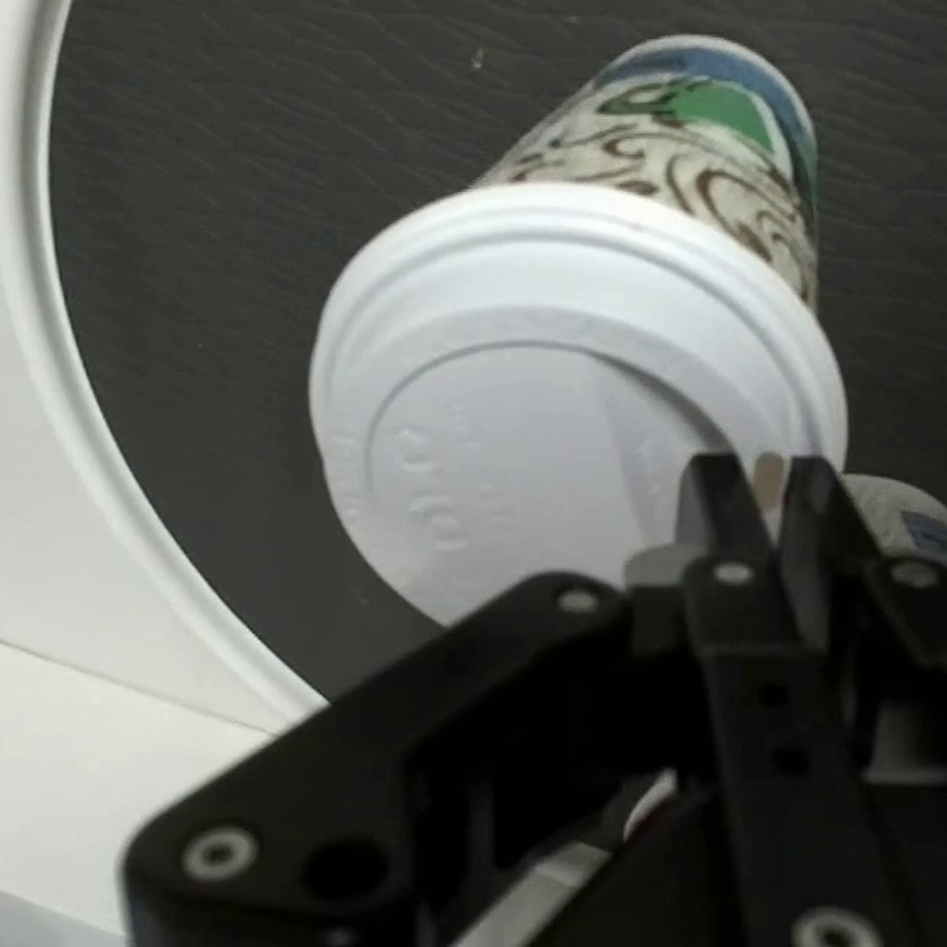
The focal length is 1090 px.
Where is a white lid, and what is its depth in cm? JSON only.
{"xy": [561, 347], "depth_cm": 16.1}
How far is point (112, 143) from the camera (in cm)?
32.1
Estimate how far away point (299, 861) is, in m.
0.084
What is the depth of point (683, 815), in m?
0.092
